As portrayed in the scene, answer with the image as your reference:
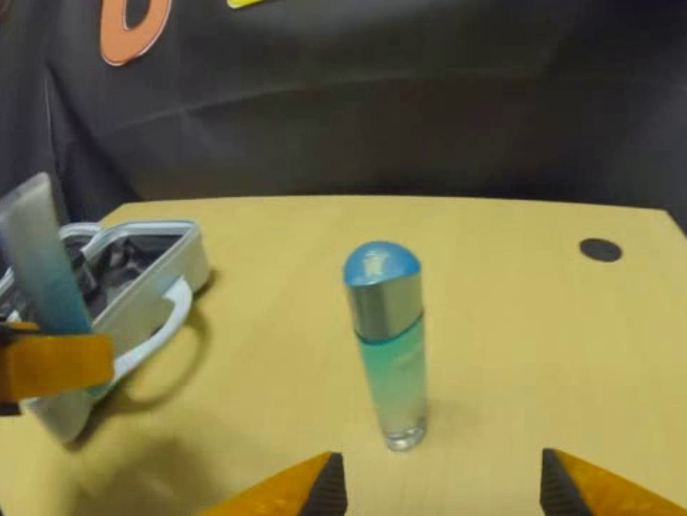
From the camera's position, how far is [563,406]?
29.1cm

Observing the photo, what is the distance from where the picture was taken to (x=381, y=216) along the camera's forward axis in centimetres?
61.7

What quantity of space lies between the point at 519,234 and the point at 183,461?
448 mm

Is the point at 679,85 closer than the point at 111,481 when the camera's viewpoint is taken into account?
No

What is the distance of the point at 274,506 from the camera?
11.0 cm

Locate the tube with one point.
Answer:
(38, 261)

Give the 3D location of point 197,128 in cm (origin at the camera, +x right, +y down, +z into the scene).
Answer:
(-27.1, -26.8, 79.1)

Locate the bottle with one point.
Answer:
[388,346]

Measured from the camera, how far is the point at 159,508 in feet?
0.830

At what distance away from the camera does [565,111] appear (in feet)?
1.905

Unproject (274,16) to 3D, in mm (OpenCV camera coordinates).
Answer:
(-128, -431, 641)

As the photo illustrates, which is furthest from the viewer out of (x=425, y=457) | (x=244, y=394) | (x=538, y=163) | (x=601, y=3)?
(x=538, y=163)

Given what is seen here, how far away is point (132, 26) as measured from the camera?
710 millimetres

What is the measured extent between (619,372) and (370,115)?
53.7 cm

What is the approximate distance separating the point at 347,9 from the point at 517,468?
2.221ft

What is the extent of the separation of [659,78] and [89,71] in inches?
38.60

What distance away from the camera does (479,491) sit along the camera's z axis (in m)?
0.242

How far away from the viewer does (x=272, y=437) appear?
30.8 cm

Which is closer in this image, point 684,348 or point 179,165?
point 684,348

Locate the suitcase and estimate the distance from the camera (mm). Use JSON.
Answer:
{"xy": [133, 284], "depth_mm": 391}
